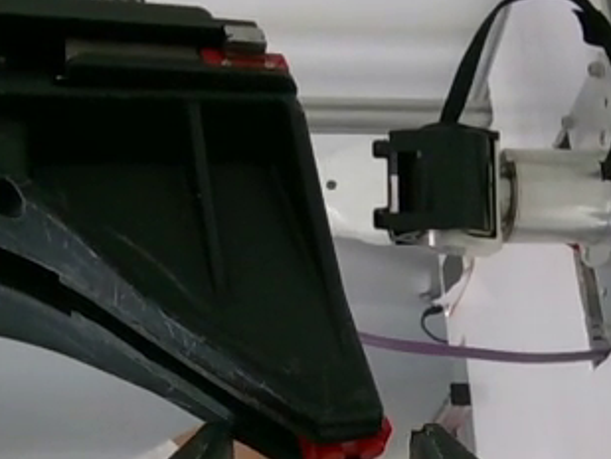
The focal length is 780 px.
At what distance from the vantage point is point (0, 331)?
0.18 metres

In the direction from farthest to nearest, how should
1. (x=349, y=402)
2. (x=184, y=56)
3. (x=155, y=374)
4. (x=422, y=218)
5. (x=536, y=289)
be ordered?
(x=536, y=289) → (x=422, y=218) → (x=184, y=56) → (x=155, y=374) → (x=349, y=402)

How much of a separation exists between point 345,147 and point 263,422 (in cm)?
39.3

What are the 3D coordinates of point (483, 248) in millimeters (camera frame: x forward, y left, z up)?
(533, -122, -13)

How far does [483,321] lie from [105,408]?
135.6cm

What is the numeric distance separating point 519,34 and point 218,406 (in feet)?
2.31

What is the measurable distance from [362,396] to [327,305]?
0.074 feet

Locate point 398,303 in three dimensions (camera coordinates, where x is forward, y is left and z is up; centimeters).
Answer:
(144.5, -17.4, -14.0)

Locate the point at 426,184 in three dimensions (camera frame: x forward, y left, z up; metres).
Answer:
(0.510, -0.079, 0.028)

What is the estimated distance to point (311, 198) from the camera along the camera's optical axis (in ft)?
0.56

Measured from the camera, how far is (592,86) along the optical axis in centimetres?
58.3

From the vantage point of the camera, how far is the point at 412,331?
1505mm

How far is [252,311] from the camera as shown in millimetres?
151

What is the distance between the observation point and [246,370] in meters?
0.14

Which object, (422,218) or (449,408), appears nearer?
(422,218)

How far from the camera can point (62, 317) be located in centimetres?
16.6

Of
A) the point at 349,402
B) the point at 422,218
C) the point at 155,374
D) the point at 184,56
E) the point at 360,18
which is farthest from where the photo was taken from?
the point at 360,18

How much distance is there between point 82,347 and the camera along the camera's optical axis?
6.64 inches

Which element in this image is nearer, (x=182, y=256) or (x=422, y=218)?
(x=182, y=256)

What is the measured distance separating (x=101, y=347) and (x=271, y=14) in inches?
30.46

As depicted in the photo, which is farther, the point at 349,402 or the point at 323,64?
the point at 323,64

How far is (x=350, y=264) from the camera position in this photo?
1.34 meters

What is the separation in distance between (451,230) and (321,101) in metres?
0.51
